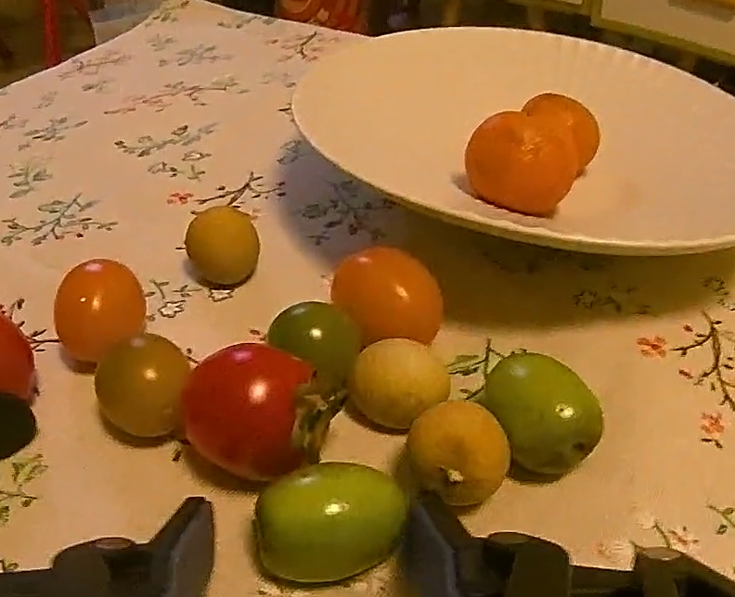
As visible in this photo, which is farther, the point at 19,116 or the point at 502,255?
the point at 19,116

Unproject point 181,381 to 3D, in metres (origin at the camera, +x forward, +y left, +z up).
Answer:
(0.181, 0.050, -0.022)

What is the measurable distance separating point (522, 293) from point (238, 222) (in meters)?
0.102

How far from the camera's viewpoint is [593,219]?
0.863 feet

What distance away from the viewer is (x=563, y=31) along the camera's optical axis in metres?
1.183

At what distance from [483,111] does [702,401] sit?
0.186 m

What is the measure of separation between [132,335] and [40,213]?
12.0 cm

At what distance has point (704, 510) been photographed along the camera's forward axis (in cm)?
16.1

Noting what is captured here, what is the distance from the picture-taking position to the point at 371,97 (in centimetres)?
30.3

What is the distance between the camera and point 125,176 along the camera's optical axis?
0.310 m

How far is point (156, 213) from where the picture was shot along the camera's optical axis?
282mm

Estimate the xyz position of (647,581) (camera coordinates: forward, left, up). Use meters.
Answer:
(0.080, -0.038, -0.036)

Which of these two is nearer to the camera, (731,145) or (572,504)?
(572,504)

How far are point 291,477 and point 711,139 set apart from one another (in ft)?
0.817

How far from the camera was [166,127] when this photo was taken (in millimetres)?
351

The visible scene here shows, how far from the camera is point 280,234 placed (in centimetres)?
26.9

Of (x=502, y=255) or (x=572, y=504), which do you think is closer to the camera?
(x=572, y=504)
